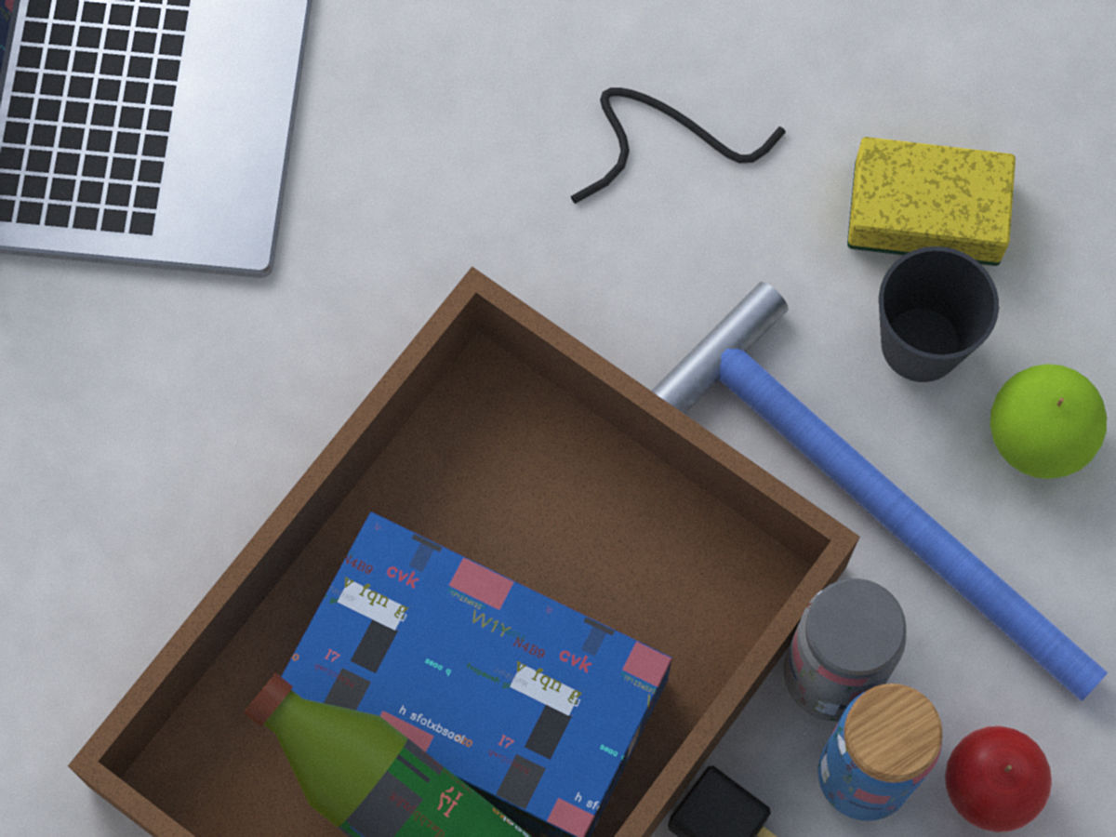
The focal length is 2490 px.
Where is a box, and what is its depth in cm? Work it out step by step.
Location: (482, 676)
Edge pixels: (321, 604), (628, 758)
Span in the image = sqrt((628 - 321)^2 + (758 - 604)^2) = 343 px
True span: about 21.0 cm
Depth = focal length * true span / span in the image = 2490 * 21.0 / 343 = 152.4 cm
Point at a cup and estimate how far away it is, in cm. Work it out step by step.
Location: (935, 312)
Edge pixels: (938, 246), (938, 378)
Span in the image = 378 - 246 = 132 px
True span: about 8.7 cm
Depth = focal length * true span / span in the image = 2490 * 8.7 / 132 = 164.1 cm
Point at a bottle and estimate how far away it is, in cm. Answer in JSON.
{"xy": [371, 772], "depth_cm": 143.9}
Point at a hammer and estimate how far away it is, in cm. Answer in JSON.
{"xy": [867, 483], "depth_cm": 159.4}
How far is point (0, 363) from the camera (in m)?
1.644
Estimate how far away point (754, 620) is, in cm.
158.9
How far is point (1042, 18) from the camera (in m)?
1.727
